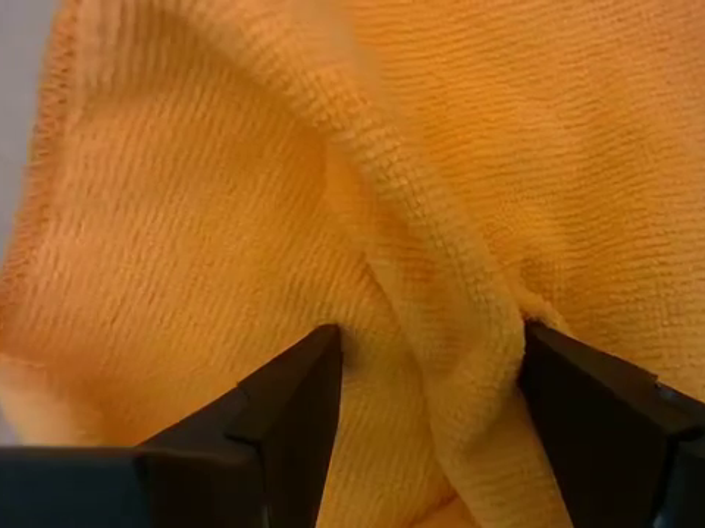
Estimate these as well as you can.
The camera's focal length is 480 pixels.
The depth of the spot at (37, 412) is 0.11 metres.
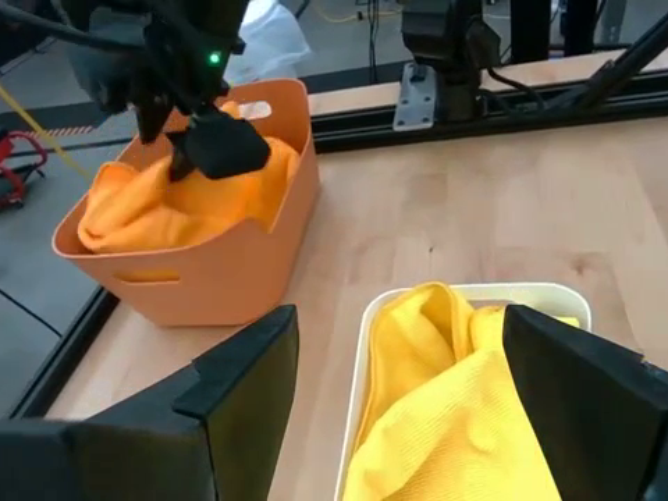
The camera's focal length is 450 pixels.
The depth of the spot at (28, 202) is 2.78 metres.
